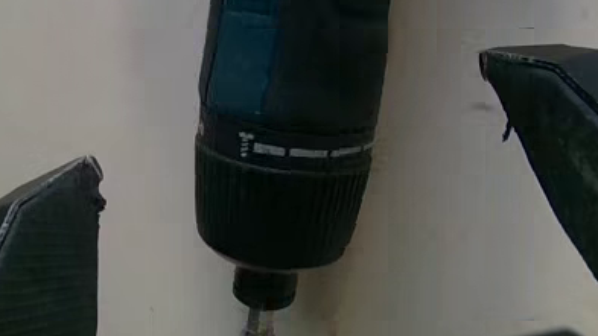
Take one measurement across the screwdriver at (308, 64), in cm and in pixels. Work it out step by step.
Real size: about 4.0 cm
Endpoints: (202, 52), (383, 73)
Apparent size = sqrt((383 - 202)^2 + (73 - 52)^2) = 182 px
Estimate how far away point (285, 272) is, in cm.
13.4
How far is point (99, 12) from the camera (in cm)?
17.7
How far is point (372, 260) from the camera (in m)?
0.158
